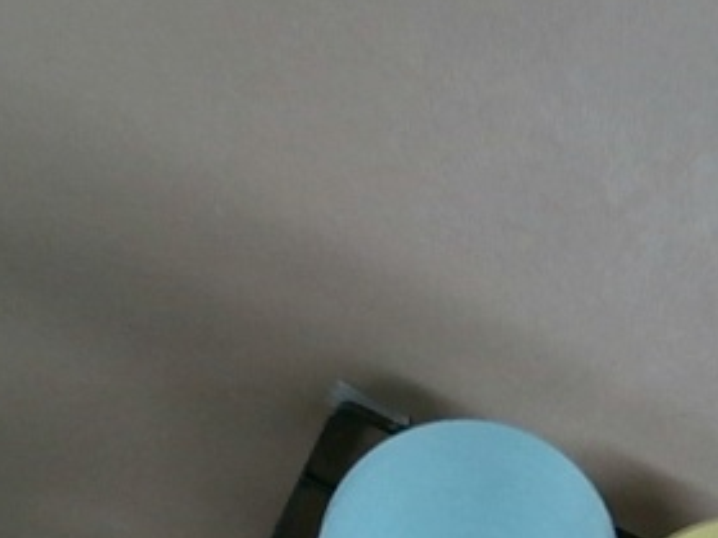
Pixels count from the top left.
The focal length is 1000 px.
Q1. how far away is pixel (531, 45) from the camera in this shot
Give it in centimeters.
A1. Looks like 31.5 cm.

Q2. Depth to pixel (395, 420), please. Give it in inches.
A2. It's about 12.8 in away.

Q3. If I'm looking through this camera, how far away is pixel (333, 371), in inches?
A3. 12.8 in, roughly.

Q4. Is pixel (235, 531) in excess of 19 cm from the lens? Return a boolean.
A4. True

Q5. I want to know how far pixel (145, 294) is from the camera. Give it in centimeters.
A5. It's roughly 33.0 cm from the lens.

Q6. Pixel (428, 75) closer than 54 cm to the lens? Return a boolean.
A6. True

